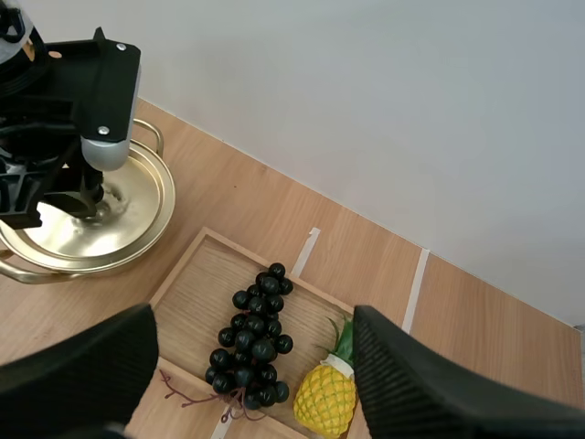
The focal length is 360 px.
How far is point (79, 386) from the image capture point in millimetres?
77

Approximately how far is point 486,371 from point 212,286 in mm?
377

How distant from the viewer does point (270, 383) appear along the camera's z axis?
35.3cm

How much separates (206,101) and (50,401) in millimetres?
470

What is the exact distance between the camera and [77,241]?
1.141ft

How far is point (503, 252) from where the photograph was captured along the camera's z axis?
0.477 meters

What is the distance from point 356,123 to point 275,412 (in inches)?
13.14

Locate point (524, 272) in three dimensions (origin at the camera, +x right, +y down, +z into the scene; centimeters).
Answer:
(31.9, 6.8, 48.8)

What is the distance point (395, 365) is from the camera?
79mm

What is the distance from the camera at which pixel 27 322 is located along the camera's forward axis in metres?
0.365

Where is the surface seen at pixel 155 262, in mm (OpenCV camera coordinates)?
(-169, 47, 429)

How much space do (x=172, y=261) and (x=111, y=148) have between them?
0.226 metres

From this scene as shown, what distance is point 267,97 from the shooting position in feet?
1.435

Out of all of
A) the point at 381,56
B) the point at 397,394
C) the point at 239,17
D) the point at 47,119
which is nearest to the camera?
the point at 397,394

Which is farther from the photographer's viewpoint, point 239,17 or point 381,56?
point 239,17

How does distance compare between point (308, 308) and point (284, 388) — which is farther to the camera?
point (308, 308)

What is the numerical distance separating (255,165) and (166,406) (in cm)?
33.3

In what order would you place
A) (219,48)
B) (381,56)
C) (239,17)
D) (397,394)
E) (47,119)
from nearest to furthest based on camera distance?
(397,394)
(47,119)
(381,56)
(239,17)
(219,48)

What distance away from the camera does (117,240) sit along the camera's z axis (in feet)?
1.178

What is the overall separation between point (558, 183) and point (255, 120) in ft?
1.181

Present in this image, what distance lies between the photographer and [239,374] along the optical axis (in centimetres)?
34.2

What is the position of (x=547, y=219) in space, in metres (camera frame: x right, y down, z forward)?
(0.295, -0.004, 0.408)
